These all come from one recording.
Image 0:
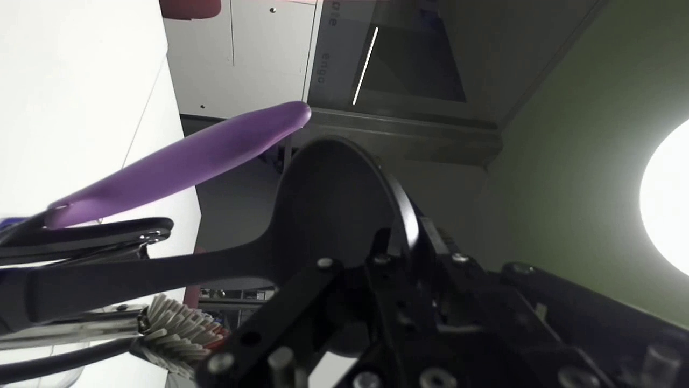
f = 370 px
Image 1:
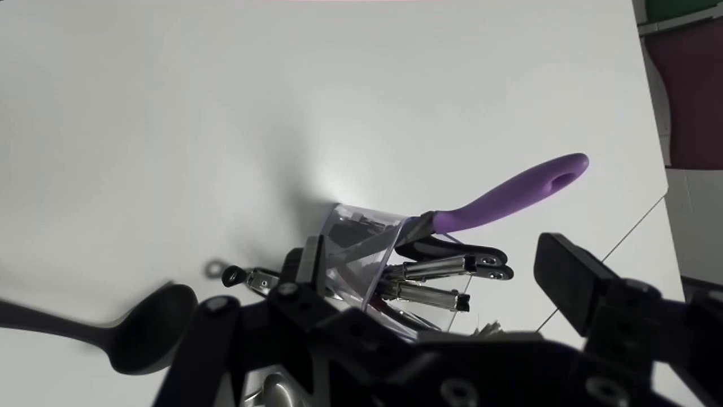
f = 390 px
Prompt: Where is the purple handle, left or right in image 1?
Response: right

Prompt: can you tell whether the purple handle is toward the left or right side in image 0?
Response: left

